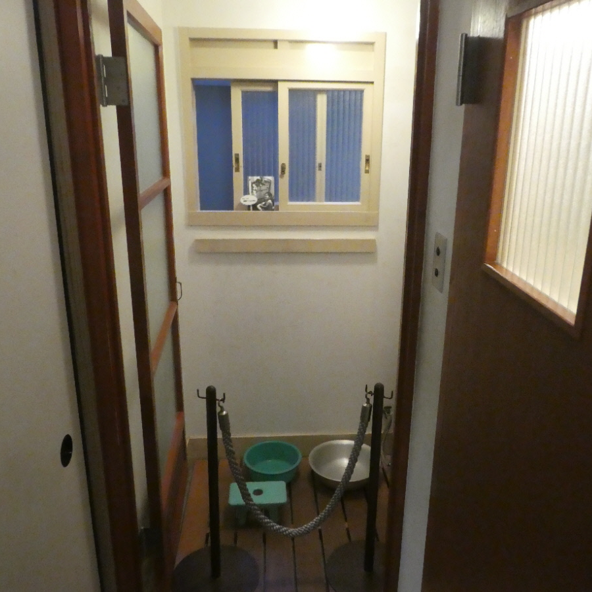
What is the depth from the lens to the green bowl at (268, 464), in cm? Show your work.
Edges: (243, 461), (300, 461)
True size across the line of sight ≈ 26.0 cm
Apparent size = 300 - 243 = 57 px
Focal length ≈ 550 px
Distance = focal length · true size / apparent size = 550 · 26.0 / 57 = 250.9 cm
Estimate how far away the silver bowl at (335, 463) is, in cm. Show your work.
Edges: (308, 463), (370, 463)
True size across the line of sight ≈ 27.4 cm
Apparent size = 370 - 308 = 62 px
Distance = focal length · true size / apparent size = 550 · 27.4 / 62 = 243.1 cm
